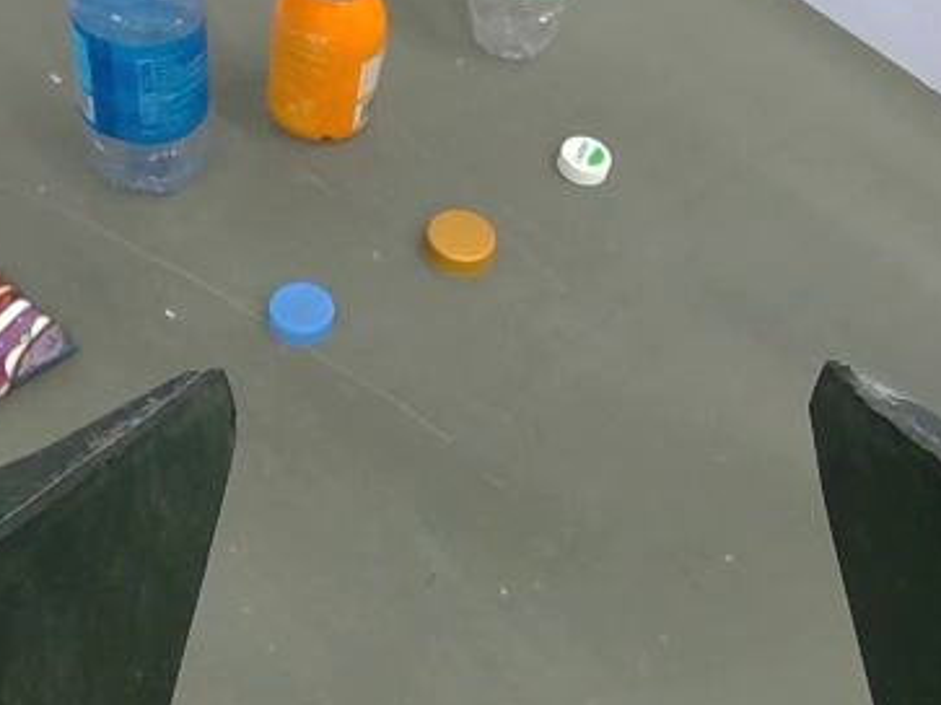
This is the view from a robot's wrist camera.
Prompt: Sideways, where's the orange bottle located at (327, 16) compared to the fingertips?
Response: It's 10.3 cm to the left.

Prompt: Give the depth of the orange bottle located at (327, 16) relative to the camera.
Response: Estimated at 54.1 cm.

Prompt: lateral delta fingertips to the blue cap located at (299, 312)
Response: Looks like 10.9 cm to the left.

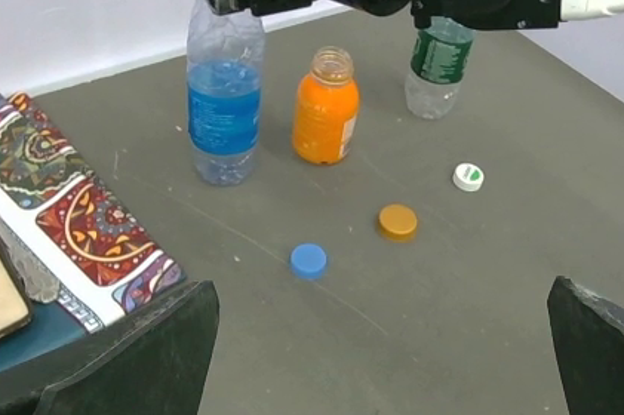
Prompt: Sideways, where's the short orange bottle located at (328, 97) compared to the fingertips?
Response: It's 5.1 cm to the left.

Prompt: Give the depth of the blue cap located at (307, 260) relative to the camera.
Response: Estimated at 52.5 cm.

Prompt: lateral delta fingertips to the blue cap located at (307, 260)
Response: Looks like 6.6 cm to the left.

